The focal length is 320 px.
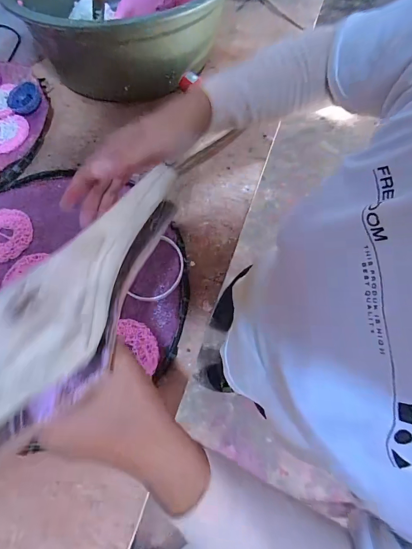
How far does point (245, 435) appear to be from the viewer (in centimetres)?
124.9

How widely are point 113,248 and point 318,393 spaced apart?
0.20 m

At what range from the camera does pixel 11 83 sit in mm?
505

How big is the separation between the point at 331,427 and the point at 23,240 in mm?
410

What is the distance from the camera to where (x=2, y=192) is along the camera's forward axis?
43.7 cm

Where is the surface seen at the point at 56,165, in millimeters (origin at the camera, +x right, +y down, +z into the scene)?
(-251, -185, 474)

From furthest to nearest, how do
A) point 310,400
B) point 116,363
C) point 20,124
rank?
point 20,124
point 310,400
point 116,363

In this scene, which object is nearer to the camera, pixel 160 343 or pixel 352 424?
pixel 352 424

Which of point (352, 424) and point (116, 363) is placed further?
point (352, 424)

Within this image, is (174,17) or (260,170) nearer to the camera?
(174,17)

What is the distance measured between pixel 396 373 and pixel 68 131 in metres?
0.55

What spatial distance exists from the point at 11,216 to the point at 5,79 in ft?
1.07

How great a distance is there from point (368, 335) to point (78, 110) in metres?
0.55

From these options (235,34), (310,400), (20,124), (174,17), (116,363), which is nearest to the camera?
(116,363)

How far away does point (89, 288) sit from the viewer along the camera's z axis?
174mm

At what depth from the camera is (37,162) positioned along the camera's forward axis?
18.56 inches

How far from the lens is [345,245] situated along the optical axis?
26.4 cm

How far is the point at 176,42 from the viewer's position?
44.2cm

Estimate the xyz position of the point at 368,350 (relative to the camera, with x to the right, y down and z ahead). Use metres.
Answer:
(0.109, 0.046, 0.257)

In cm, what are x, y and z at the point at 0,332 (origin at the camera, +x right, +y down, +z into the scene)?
(-10.1, 2.6, 15.0)

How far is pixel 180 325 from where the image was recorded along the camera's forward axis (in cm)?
40.7

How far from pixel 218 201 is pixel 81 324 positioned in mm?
352

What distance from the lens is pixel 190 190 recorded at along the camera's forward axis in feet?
1.56
